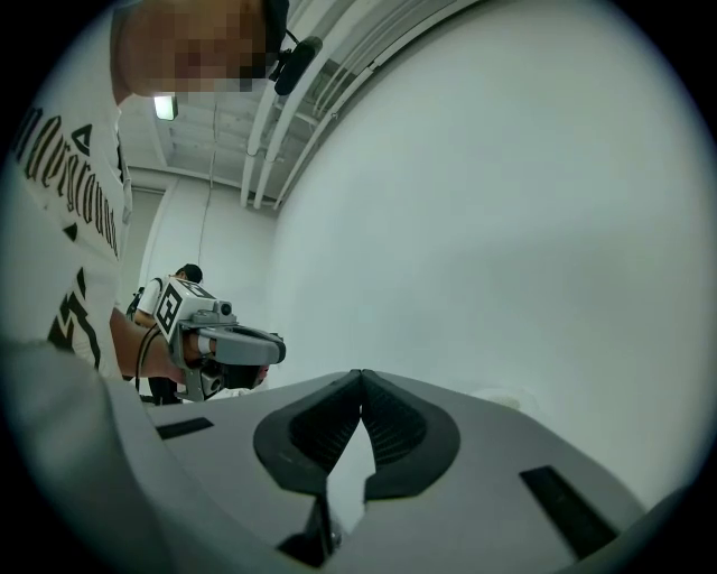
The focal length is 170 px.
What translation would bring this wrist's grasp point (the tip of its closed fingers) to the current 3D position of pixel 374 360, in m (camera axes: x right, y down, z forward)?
(0.041, 0.117, 0.257)

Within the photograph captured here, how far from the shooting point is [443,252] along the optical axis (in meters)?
0.28

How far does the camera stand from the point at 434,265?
0.29 m

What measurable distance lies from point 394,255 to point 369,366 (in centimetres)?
26.2

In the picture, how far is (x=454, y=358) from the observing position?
0.23 meters

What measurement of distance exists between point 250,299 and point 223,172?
1564mm

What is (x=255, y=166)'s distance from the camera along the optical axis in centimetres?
142.0

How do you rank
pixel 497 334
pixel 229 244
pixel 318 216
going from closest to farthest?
pixel 497 334
pixel 318 216
pixel 229 244

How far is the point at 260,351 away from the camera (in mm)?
166

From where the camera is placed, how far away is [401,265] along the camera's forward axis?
345 millimetres

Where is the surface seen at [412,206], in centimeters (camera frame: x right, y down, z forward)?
(11.6, -17.2, 34.0)

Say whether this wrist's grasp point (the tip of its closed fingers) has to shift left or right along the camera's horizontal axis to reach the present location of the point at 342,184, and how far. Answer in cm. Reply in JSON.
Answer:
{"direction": "left", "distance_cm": 6.5}

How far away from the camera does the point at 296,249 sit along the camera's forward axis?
97.7 cm

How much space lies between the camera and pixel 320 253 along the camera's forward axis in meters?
0.67

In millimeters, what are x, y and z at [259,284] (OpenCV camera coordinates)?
(-1162, -15, 1789)

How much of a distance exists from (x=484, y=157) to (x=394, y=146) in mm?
289

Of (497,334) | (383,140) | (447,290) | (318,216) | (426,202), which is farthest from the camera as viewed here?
(318,216)

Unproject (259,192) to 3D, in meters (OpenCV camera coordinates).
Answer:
(-1.072, -0.995, 1.515)

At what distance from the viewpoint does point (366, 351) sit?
15.20 inches

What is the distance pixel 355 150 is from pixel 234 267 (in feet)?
5.81

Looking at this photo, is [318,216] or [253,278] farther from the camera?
[253,278]

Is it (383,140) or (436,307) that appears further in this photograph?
(383,140)

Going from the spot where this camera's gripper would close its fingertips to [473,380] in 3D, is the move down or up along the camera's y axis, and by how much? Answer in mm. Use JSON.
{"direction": "down", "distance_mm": 87}

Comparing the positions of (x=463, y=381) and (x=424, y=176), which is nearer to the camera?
(x=463, y=381)

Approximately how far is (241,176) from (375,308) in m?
2.32

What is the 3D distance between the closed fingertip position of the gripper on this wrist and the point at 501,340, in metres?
0.22

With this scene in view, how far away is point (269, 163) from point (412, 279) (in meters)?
1.60
